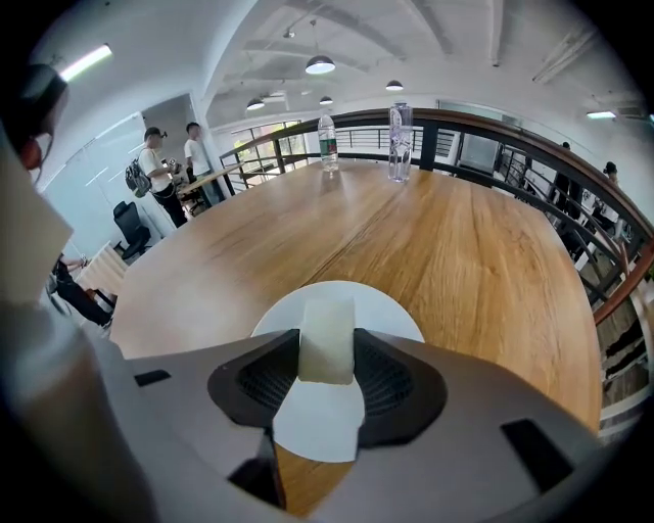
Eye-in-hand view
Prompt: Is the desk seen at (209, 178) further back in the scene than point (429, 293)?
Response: yes

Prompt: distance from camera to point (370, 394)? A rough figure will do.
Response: 7 cm

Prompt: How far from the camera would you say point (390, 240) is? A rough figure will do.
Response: 21 cm

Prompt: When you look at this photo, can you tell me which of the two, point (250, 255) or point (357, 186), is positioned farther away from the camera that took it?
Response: point (357, 186)

